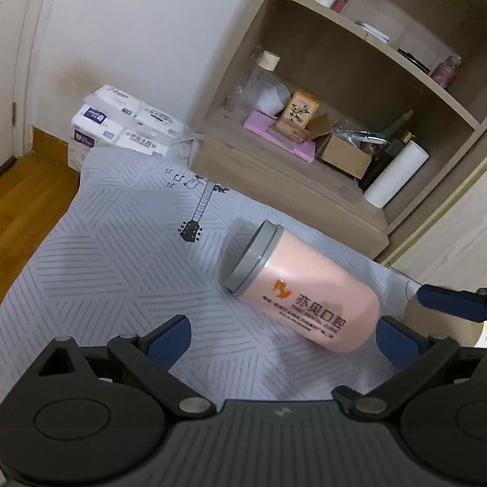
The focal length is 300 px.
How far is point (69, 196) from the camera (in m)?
0.972
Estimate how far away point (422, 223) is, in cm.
58.0
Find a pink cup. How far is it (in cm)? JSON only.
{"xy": [280, 274], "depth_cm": 19.2}
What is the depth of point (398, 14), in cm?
53.5
